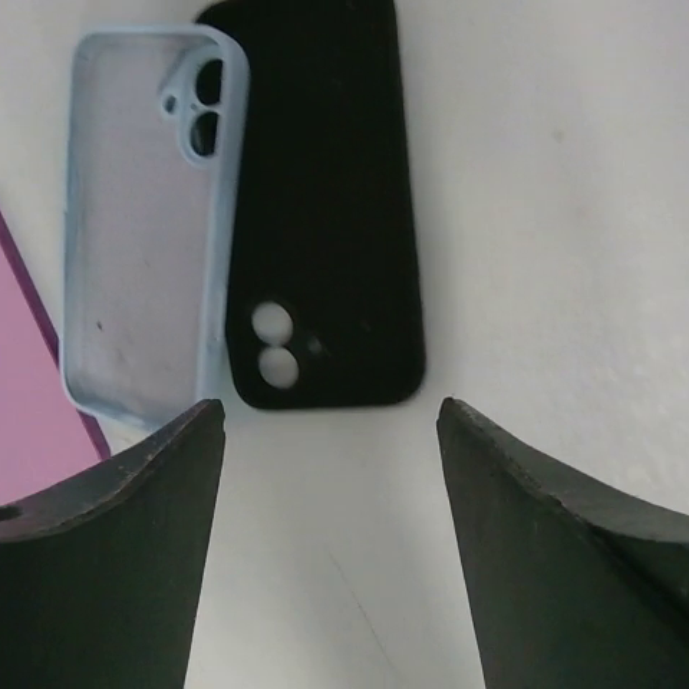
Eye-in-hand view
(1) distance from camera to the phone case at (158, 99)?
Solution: Roughly 8.6 in from the viewpoint.
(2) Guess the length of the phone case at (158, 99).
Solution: Roughly 6.3 in.
